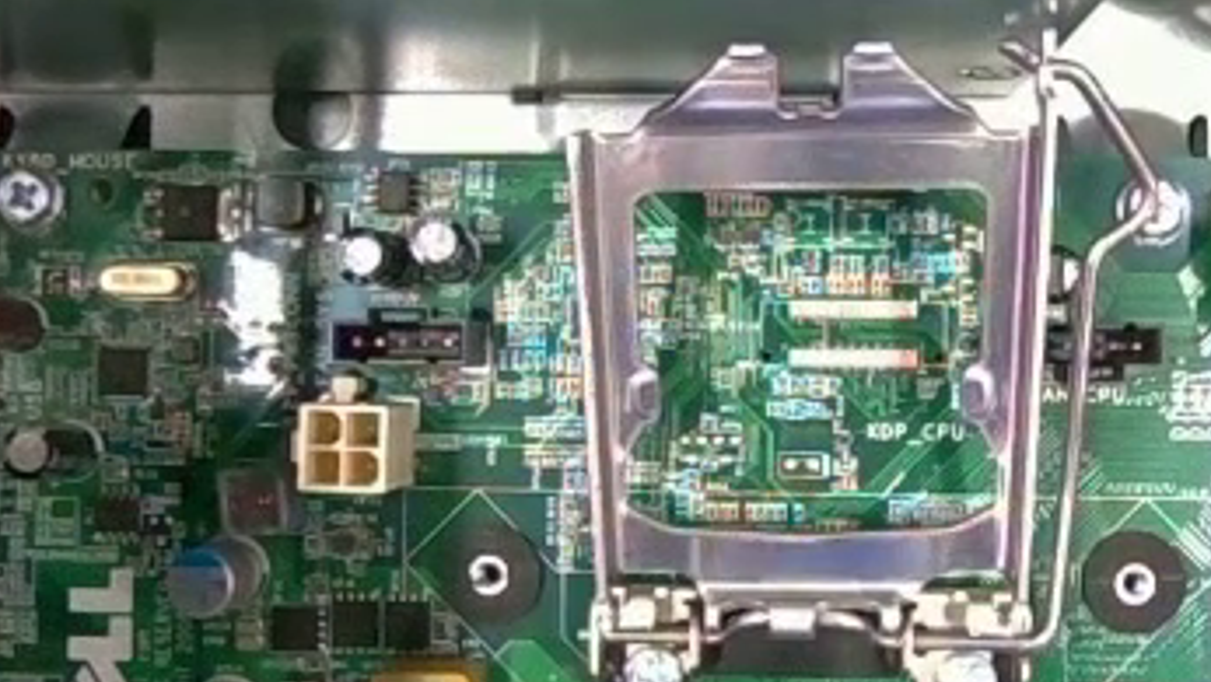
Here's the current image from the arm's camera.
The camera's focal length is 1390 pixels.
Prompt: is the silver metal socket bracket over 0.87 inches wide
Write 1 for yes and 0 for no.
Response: 1

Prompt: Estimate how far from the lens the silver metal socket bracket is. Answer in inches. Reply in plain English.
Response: That's 6.2 inches.

